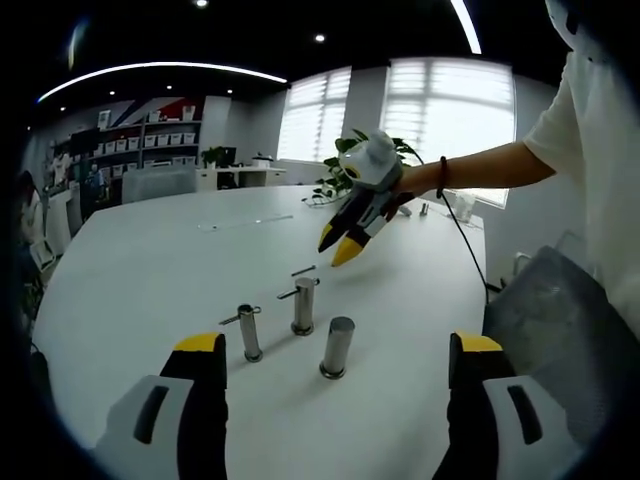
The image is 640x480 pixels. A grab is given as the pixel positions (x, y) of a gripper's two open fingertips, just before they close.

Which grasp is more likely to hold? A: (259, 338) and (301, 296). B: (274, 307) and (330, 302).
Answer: B

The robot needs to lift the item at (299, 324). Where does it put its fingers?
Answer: [[286, 302], [319, 311]]

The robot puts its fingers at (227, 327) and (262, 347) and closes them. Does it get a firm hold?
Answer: Yes

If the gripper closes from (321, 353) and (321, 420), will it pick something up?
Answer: No

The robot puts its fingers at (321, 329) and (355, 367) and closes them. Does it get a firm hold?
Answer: Yes

